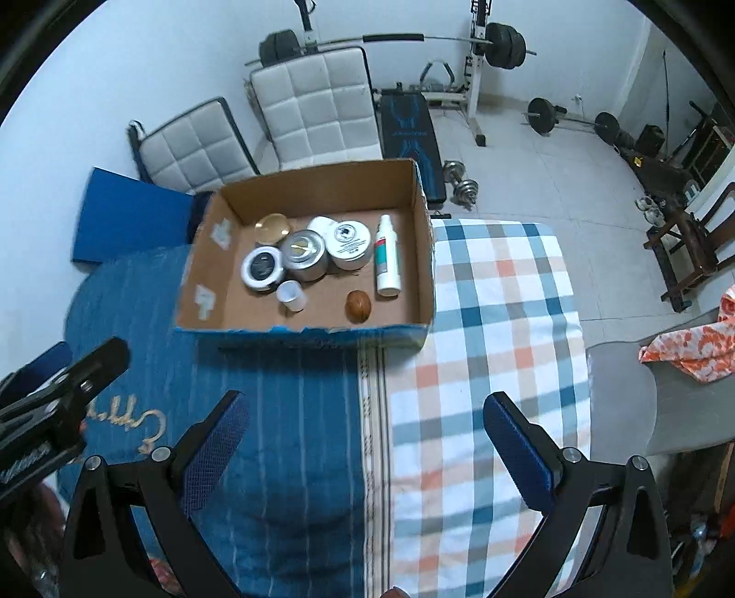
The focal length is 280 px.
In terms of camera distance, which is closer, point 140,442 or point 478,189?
point 140,442

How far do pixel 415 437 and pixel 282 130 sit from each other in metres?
1.004

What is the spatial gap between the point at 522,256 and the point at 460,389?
0.234 metres

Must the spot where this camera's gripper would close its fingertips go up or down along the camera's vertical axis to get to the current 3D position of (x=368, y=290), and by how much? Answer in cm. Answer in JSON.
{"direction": "up", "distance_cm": 6.6}

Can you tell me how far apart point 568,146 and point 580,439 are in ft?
6.927

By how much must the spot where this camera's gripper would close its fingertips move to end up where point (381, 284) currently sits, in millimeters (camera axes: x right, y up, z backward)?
(19, 72, -246)

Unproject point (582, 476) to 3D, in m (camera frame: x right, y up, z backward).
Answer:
(0.063, -0.048, -0.053)

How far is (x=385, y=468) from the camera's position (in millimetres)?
325

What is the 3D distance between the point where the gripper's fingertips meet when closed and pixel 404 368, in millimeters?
246

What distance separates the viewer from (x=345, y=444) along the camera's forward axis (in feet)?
1.123

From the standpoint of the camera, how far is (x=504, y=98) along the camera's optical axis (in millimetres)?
1470

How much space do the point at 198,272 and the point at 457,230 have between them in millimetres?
407

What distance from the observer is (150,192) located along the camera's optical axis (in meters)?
0.643

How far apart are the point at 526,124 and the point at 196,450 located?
2.344 metres

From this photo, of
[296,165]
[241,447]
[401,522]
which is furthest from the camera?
[296,165]

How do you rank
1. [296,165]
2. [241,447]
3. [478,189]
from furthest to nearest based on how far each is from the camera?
[478,189], [296,165], [241,447]

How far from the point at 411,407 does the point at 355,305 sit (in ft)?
0.502

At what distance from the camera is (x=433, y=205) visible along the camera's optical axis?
49.17 inches

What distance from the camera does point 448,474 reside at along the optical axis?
313 millimetres

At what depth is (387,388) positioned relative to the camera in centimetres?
36.1

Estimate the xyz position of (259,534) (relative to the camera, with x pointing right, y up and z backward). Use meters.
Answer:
(-0.158, -0.331, -0.300)

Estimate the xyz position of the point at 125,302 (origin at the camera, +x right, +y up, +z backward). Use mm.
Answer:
(-523, 19, -448)

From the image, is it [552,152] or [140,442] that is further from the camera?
[552,152]

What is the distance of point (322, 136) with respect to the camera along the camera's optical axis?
0.872 m

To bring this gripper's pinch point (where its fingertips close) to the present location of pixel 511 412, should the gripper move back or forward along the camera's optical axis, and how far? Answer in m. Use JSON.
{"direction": "back", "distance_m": 0.039}

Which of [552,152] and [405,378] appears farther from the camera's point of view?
[552,152]

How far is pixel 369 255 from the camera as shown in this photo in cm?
40.5
